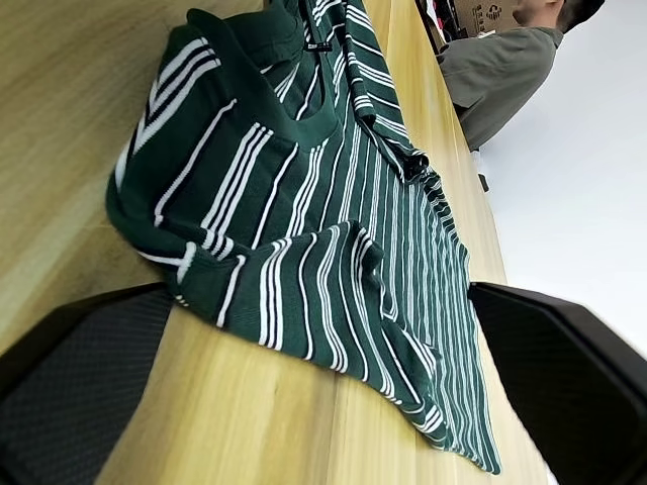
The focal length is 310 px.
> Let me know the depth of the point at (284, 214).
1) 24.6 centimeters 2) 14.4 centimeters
2
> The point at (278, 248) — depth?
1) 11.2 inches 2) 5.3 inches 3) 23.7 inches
2
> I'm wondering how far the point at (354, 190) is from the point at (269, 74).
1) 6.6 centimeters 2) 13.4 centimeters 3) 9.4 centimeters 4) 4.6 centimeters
3
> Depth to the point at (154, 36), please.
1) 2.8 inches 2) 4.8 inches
2
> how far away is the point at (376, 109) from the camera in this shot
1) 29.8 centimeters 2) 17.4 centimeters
1
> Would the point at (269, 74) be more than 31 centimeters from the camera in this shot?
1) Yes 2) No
2
